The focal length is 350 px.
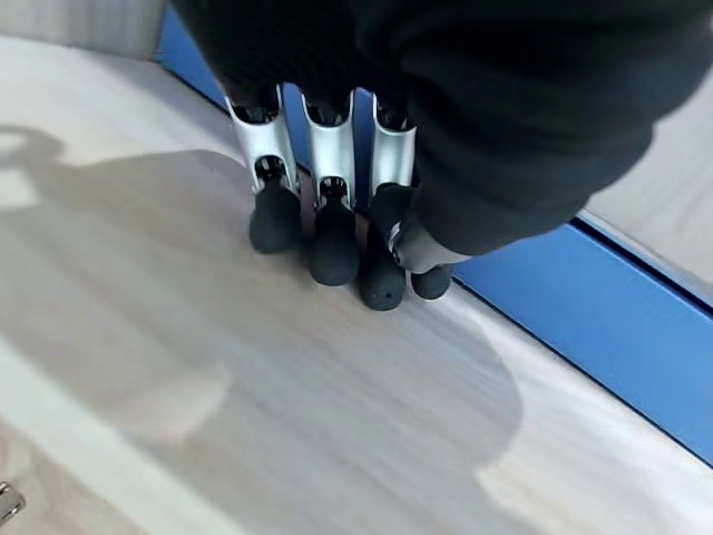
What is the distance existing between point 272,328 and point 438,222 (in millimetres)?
53

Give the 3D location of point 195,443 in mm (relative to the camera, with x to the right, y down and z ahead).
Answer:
(-33, 31, 67)

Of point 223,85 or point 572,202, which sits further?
point 223,85

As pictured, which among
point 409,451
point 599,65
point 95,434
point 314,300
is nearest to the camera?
point 599,65

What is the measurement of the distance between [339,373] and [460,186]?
60mm

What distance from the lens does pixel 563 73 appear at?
0.04 m

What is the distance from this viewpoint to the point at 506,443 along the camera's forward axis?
0.11 metres

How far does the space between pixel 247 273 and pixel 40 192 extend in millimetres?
58

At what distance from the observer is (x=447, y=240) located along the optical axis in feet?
0.26

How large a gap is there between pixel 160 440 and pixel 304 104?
0.333 feet

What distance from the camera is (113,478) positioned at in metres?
0.06

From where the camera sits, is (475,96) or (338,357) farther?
(338,357)

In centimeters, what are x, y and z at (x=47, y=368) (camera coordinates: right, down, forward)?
(-5.9, 1.6, 6.4)

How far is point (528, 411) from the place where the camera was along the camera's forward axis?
125 millimetres

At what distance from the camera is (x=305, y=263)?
127 millimetres

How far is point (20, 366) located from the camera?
0.06m

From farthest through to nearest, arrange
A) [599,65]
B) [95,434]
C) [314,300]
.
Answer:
[314,300]
[95,434]
[599,65]

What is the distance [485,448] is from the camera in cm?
10.1

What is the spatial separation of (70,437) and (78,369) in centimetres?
1.3

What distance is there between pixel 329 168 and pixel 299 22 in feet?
0.22

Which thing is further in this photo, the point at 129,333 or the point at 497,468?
the point at 497,468

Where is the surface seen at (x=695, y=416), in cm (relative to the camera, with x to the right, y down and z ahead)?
(13.8, 5.5, 14.3)

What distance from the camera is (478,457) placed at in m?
0.10
